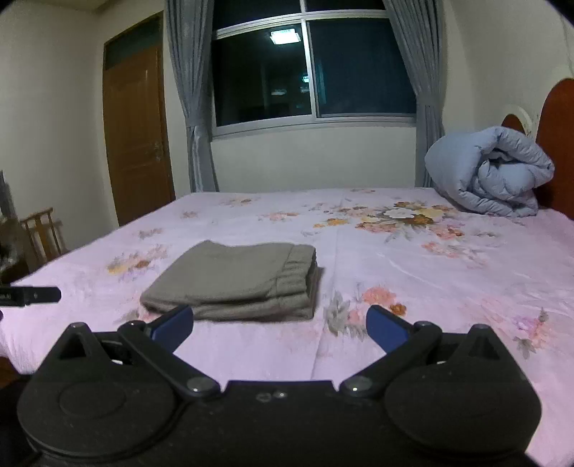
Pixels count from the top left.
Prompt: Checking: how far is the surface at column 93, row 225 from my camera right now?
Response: Its depth is about 2.21 m.

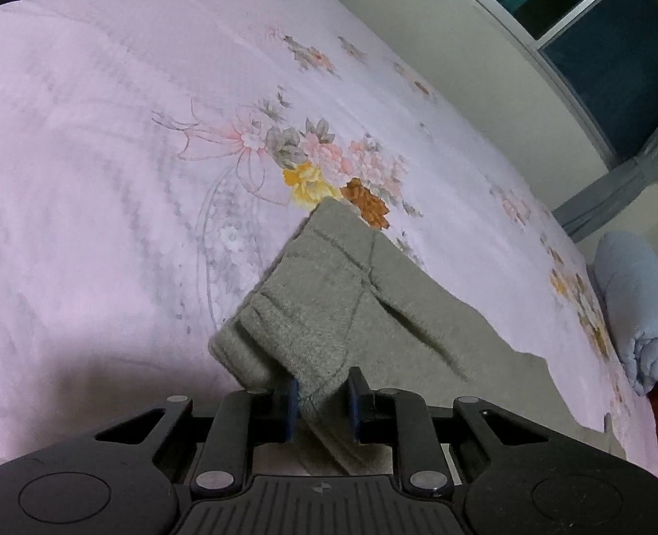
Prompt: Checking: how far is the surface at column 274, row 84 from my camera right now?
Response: Its depth is about 0.36 m.

